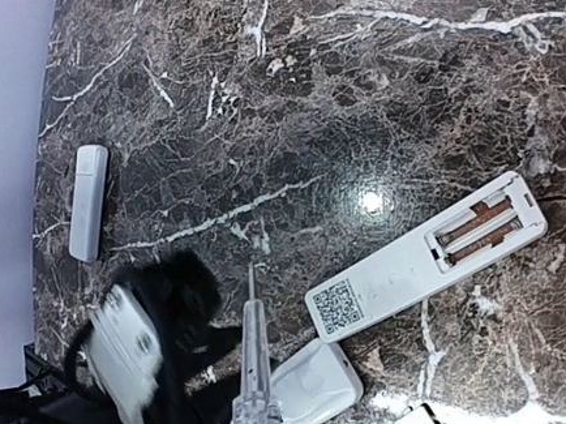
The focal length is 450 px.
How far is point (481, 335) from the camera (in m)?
0.224
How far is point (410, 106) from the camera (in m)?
0.246
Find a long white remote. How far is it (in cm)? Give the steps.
Pixel: (91, 157)
Edge pixels: (82, 260), (93, 145)
Size in pixels = √((93 − 82)² + (260 − 145)²) = 116 px
Physical size ≈ 13.2 cm
Depth = focal length × physical size ÷ size in pixels = 450 × 13.2 ÷ 116 = 51.2 cm
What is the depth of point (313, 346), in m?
0.283
